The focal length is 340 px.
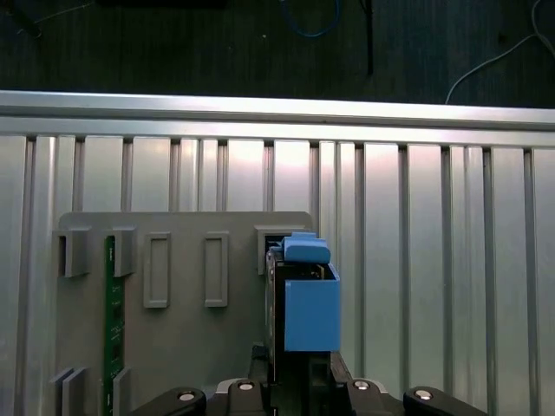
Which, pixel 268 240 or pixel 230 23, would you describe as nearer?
pixel 268 240

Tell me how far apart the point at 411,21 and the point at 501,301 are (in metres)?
1.188

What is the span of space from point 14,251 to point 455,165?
1.258 feet

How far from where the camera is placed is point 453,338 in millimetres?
300

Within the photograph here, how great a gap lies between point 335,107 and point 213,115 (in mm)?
106

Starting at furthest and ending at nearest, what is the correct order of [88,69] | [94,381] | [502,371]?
[88,69]
[502,371]
[94,381]

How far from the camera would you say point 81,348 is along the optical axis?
26.8 cm

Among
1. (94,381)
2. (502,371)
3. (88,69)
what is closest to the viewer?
(94,381)

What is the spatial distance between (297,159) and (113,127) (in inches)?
6.21

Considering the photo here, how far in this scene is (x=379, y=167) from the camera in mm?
303

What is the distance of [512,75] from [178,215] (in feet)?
4.580

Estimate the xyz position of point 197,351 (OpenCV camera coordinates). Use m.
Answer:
(-0.064, 0.111, 0.273)

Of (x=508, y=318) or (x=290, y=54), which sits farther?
(x=290, y=54)

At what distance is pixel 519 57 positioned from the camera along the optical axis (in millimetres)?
1217

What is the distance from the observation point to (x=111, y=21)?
1.113m

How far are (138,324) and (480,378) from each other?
0.976ft

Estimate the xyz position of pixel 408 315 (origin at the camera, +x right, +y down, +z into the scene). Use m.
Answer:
(0.114, 0.091, 0.300)

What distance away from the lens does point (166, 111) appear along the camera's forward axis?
0.289 metres

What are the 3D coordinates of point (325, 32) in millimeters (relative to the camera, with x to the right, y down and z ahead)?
(162, -612, 1159)

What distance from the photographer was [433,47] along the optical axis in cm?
118.9

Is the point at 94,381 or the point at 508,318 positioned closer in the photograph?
the point at 94,381

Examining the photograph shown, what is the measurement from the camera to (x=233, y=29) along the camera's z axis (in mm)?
1137

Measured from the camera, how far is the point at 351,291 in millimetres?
297
